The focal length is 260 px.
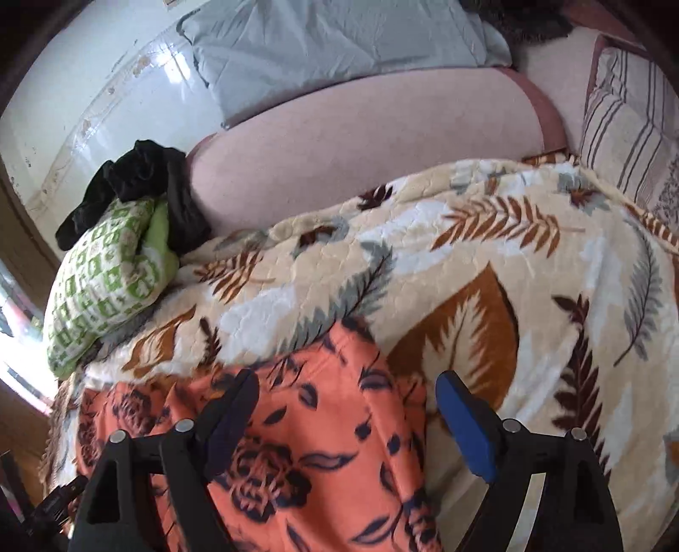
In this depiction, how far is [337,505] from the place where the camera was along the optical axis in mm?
125

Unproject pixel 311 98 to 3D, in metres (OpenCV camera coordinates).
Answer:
(-0.056, -0.338, 0.343)

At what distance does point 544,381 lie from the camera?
15.7 cm

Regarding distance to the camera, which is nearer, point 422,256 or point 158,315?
point 422,256

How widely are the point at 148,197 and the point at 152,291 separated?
22.8 cm

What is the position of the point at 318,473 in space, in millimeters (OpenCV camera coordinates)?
(-17, 114, 144)

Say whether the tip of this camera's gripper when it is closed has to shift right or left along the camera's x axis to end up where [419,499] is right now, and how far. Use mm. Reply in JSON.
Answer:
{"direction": "right", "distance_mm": 42}

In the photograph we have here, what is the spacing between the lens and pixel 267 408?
18.9 centimetres

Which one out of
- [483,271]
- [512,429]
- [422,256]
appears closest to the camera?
[512,429]

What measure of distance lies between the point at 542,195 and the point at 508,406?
0.307 m

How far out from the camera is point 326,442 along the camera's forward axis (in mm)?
156

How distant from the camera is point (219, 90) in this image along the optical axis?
0.341 metres

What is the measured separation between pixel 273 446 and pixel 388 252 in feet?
0.763

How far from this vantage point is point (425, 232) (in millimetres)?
299

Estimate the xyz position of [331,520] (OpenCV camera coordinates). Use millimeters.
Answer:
(-8, 137, 120)

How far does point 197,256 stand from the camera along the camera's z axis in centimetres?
40.3

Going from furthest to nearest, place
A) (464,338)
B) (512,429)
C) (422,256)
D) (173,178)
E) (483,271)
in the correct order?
(173,178), (422,256), (483,271), (464,338), (512,429)

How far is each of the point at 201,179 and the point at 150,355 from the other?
0.974ft

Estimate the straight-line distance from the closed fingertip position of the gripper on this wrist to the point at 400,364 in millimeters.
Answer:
98

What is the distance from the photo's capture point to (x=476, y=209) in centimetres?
29.5

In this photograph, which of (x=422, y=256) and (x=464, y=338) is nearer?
(x=464, y=338)

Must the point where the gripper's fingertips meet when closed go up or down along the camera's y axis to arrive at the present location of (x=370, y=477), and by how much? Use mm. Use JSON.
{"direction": "down", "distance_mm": 70}

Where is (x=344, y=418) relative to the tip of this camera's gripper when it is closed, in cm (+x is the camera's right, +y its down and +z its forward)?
(-0.1, 4.3, 3.3)

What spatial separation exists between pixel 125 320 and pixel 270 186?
0.363 metres

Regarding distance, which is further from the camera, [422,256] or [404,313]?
[422,256]

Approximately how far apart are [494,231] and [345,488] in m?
0.298

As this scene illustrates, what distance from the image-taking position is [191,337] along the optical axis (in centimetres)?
29.6
